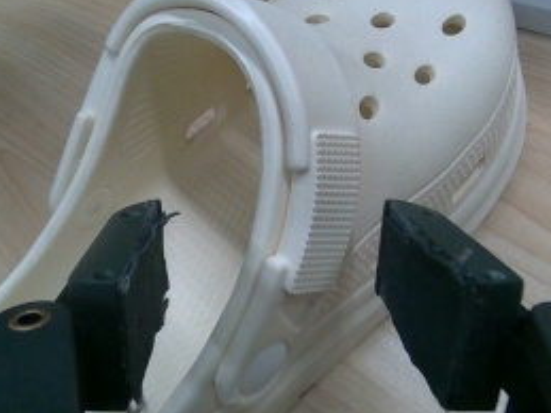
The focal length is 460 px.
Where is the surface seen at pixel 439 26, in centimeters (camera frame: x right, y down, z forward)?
(5.1, -5.6, 14.9)

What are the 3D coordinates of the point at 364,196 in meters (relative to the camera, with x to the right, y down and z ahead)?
(0.020, -0.002, 0.109)

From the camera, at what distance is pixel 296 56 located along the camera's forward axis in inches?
4.09

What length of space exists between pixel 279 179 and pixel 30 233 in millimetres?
167

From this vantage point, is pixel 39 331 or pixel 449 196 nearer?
pixel 39 331

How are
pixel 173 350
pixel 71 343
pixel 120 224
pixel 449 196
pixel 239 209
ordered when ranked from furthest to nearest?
pixel 239 209, pixel 173 350, pixel 449 196, pixel 120 224, pixel 71 343

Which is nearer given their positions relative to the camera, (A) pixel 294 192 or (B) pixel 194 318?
(A) pixel 294 192

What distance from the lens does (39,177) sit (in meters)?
0.234

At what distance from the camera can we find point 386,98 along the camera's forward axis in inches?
5.29

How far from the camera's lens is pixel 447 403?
0.077 meters

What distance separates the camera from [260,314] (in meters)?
0.104

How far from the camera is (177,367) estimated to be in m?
0.169

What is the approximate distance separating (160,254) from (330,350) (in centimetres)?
7.9

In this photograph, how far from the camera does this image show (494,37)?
14.9 cm

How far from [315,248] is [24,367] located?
0.209 feet

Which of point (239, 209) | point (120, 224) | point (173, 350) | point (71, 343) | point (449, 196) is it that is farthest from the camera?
point (239, 209)

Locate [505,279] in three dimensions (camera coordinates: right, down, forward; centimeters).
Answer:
(3.3, 1.1, 7.0)

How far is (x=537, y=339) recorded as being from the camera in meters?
0.067

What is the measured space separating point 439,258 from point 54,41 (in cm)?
30.3

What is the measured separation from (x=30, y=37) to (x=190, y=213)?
203 mm

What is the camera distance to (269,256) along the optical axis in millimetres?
103

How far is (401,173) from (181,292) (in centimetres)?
10.6

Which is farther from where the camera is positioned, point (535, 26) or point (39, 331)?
point (535, 26)
